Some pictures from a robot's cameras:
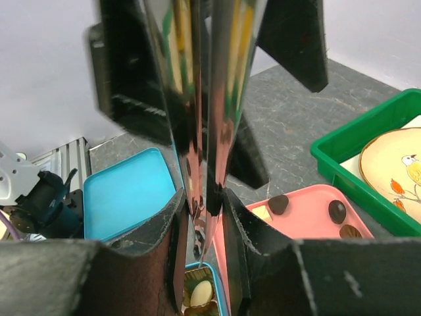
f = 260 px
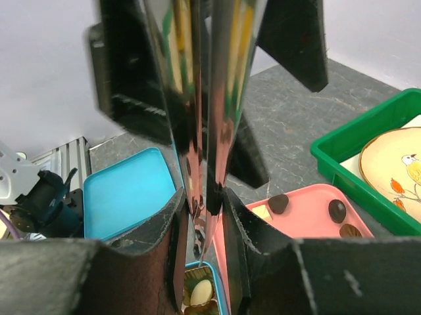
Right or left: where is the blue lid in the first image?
Left
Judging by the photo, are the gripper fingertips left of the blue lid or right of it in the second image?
Right
